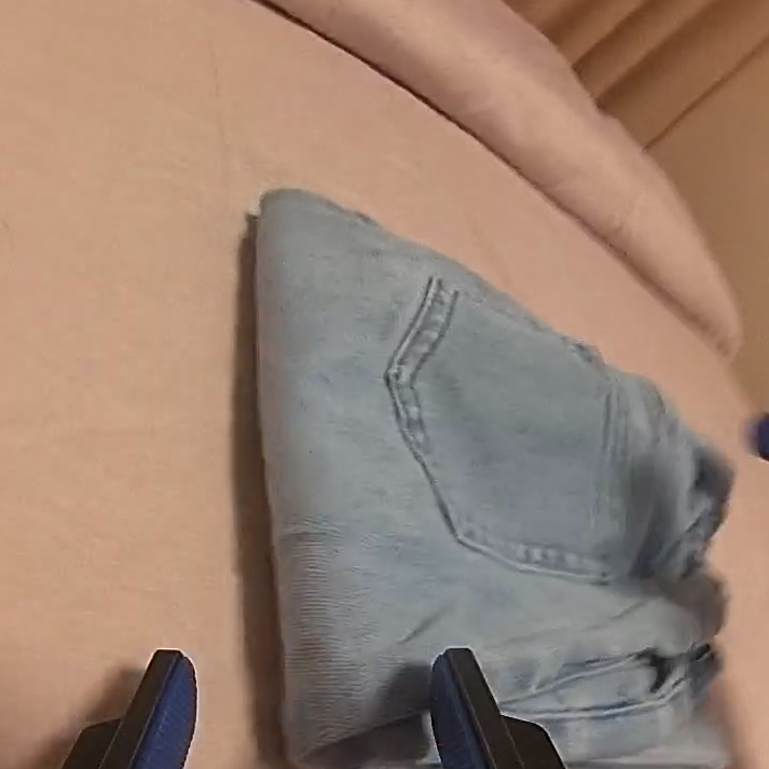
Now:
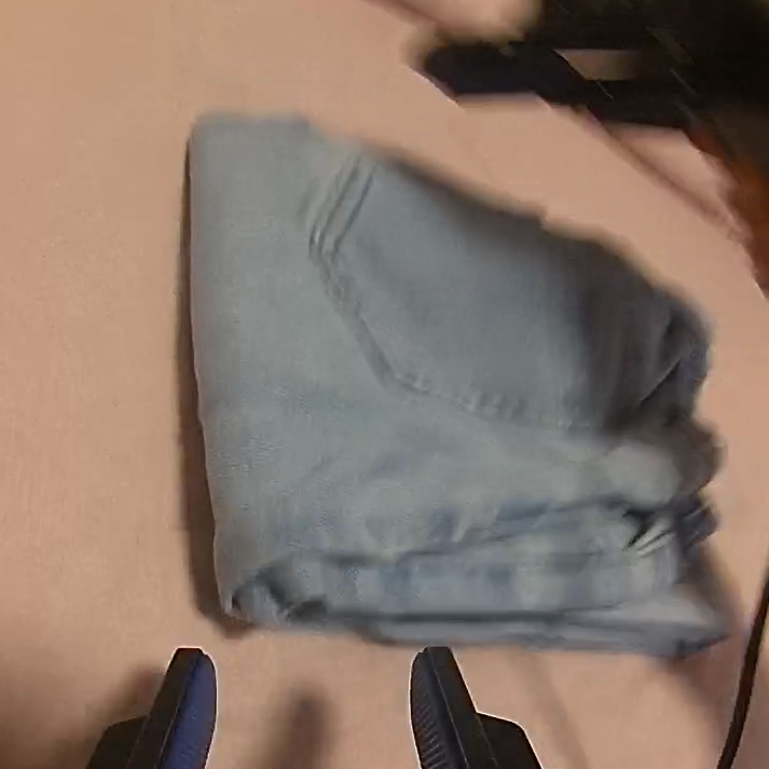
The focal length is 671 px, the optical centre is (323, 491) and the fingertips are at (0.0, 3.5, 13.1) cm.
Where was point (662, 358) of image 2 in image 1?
[688, 511]
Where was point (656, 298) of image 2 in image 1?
[689, 451]
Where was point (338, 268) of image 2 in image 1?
[412, 400]
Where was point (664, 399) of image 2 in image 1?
[684, 549]
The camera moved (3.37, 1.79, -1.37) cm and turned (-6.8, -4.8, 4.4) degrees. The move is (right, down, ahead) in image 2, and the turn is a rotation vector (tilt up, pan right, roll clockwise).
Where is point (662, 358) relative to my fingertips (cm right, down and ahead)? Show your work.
Match in image 1: (688, 511)
Lens distortion: too large to triangulate
Estimated depth ≈ 23.7 cm
Right of the camera ≈ 13.4 cm
Down from the camera ≈ -5.2 cm
Offset = (right, down, depth) - fingertips = (13.4, -5.2, 23.7) - (0.0, 3.5, 13.1) = (13.4, -8.7, 10.6) cm
Would the fingertips close on that exact spot? no
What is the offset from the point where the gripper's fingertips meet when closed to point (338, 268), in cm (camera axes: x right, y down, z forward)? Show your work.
Match in image 1: (412, 400)
Lens distortion: small
Corrected for the turn = (412, 400) rotated by (6.8, 4.8, -4.4) degrees = (462, 306)
Disparity in x = 462 - 338 = 124 px
Pixels from centre = 462 - 323 = 139 px
Depth = (focal length · move right - pixels from centre · move ahead) / disparity = (671 · 3.37 - 139 · (-1.37)) / 124 = (2261.27 - (-190.43)) / 124 = 2451.7 / 124 = 19.8 cm
Right of the camera ≈ 0.4 cm
Down from the camera ≈ -6.9 cm
Offset = (right, down, depth) - fingertips = (0.4, -6.9, 19.8) - (0.0, 3.5, 13.1) = (0.4, -10.4, 6.7) cm
Would the fingertips close on that exact spot? no
